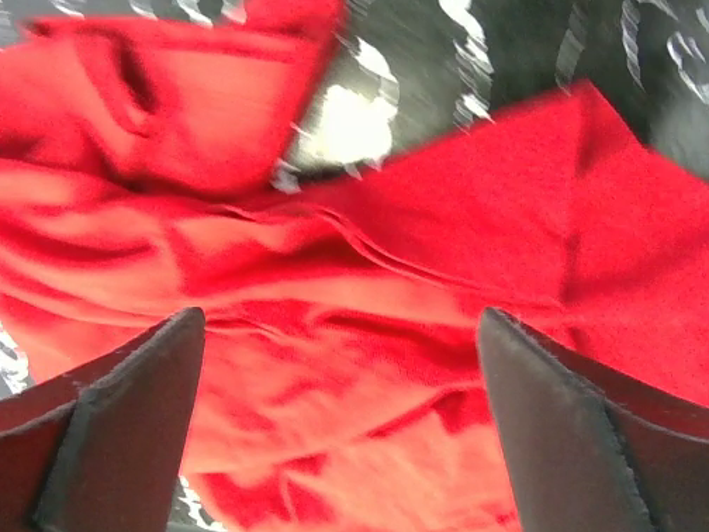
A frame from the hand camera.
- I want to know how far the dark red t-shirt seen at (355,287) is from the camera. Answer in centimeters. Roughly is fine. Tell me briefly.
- 22 cm from the camera.
